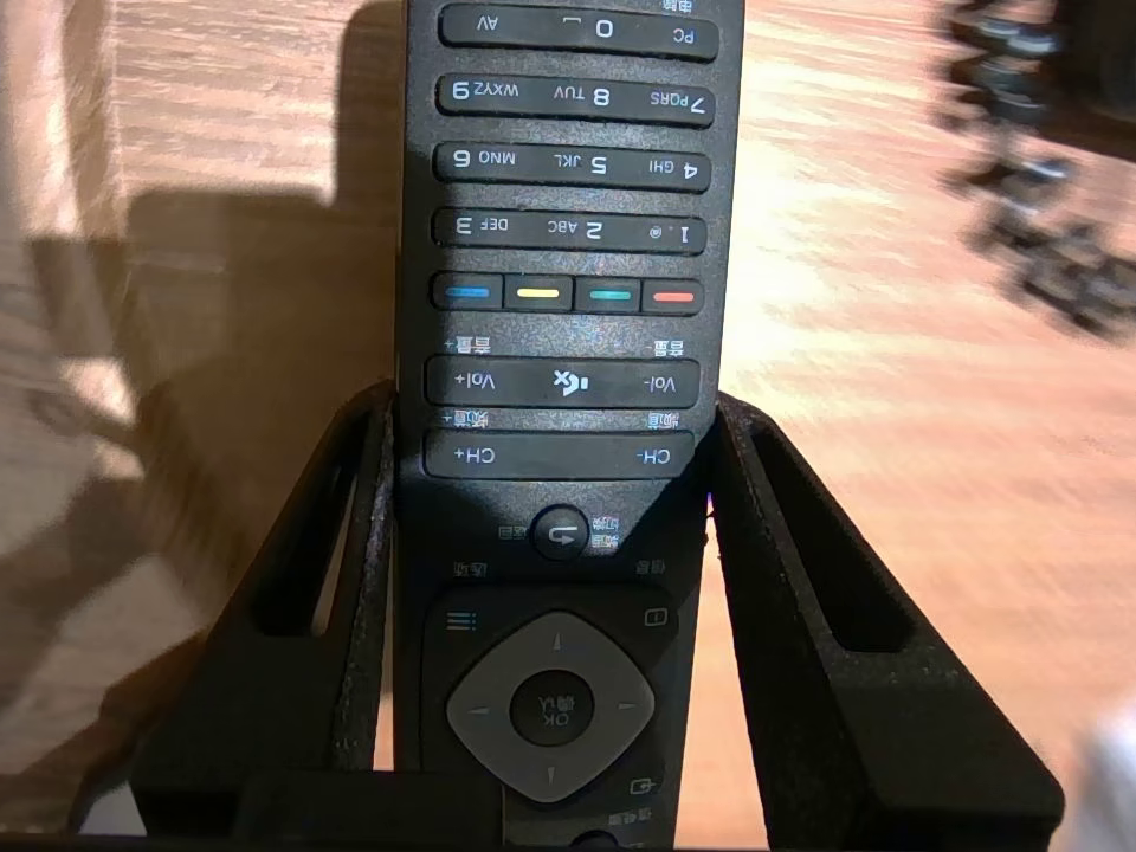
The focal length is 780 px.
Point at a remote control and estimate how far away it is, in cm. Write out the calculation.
Pixel: (572, 96)
Opposite edges: (398, 415), (710, 425)
Size in the image = sqrt((710 - 398)^2 + (425 - 415)^2) = 312 px
True size: about 4.2 cm
Distance from the camera = focal length * true size / size in the image = 780 * 4.2 / 312 = 10.5 cm
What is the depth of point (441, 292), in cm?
9.8
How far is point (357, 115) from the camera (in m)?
0.17
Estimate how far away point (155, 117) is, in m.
0.16
